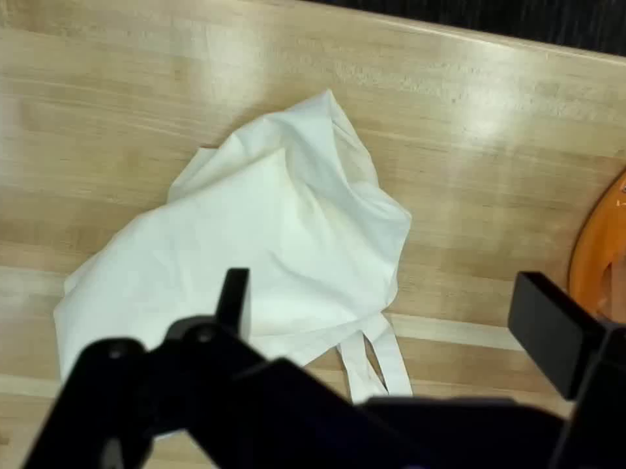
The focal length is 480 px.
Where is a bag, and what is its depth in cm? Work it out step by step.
Position in the image: (278, 209)
Edge pixels: (105, 247), (402, 245)
Size in pixels = sqrt((402 - 105)^2 + (247 - 245)^2) = 297 px
True size ≈ 22.3 cm
Distance = focal length * true size / size in pixels = 480 * 22.3 / 297 = 36.0 cm
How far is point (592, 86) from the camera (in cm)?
38.9
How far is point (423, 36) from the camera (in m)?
0.371
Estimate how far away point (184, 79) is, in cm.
37.9
